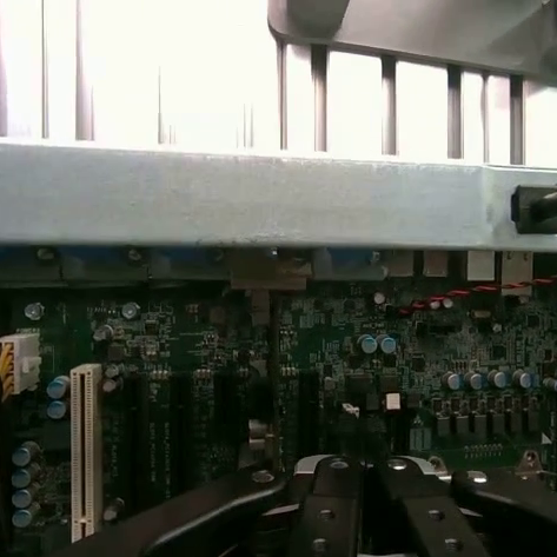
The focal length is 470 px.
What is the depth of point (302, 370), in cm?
23.1
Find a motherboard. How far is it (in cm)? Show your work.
Position in the image: (218, 379)
Opposite edges: (13, 426), (554, 407)
Apparent size = sqrt((554 - 13)^2 + (426 - 407)^2) = 541 px
Actual size: about 27.3 cm
Distance = focal length * actual size / apparent size = 470 * 27.3 / 541 = 23.7 cm
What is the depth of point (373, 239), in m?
0.083
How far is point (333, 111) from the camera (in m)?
0.253
